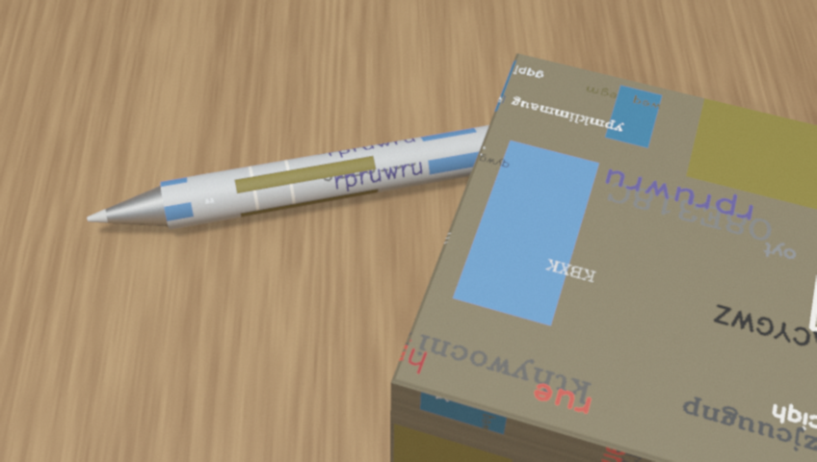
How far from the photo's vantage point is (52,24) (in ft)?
1.22

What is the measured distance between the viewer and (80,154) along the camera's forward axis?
340mm

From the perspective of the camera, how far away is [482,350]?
9.18 inches

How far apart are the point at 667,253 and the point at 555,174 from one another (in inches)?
1.24

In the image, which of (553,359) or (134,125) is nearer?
(553,359)

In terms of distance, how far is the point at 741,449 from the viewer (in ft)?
0.72

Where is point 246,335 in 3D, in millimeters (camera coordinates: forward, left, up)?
(303, 43, -28)

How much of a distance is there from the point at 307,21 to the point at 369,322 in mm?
118

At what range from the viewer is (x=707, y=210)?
10.06 inches

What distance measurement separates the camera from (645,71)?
0.36m

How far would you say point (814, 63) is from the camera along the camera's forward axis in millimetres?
367

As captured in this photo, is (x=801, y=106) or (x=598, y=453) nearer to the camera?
(x=598, y=453)

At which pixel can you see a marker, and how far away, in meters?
(301, 181), 0.319 meters

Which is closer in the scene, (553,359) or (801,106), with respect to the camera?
(553,359)

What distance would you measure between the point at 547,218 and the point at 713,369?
0.05m

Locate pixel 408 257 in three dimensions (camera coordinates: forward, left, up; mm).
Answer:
(319, 0, -7)

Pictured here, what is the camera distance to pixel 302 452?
0.28m
